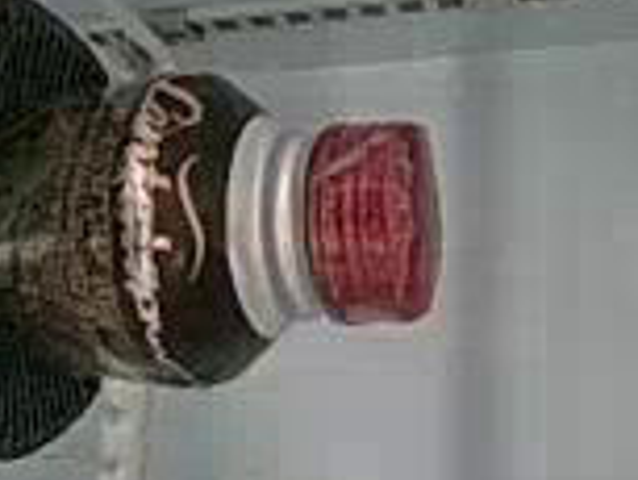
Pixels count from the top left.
<question>Who is nearer to the camera, pixel (198,419) or pixel (2,14)?</question>
<answer>pixel (2,14)</answer>
<question>how far pixel (527,252) from pixel (198,419)
Report lengths in cm.</question>
<answer>approximately 13.1 centimetres</answer>
<question>Of the two, pixel (256,260) and pixel (173,448), which one is farther back?</question>
<answer>pixel (173,448)</answer>
<question>Depth estimate for pixel (118,394), please. Report lengths in cm.</question>
<answer>approximately 32.2 centimetres</answer>
